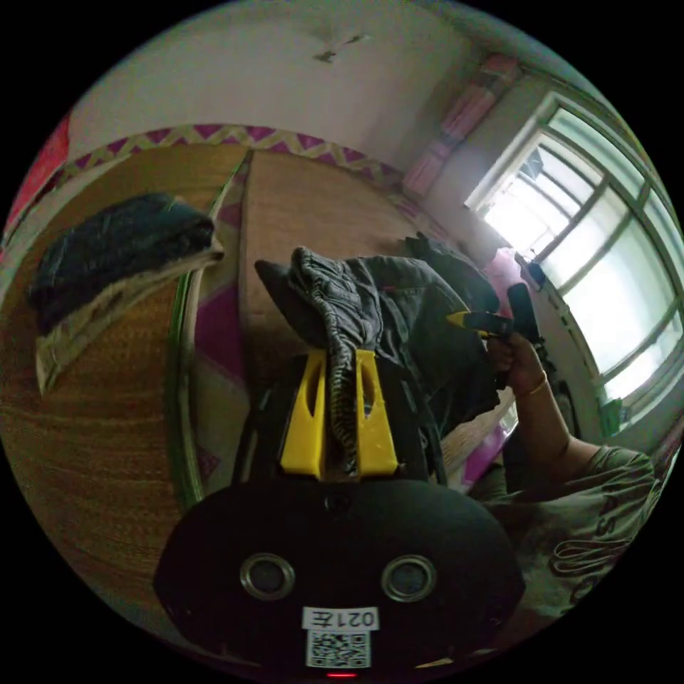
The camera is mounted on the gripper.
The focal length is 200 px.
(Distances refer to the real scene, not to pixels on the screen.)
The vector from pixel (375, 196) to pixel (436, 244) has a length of 78 cm.
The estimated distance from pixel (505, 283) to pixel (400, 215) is 80 cm.
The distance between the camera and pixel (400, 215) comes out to 114 cm.
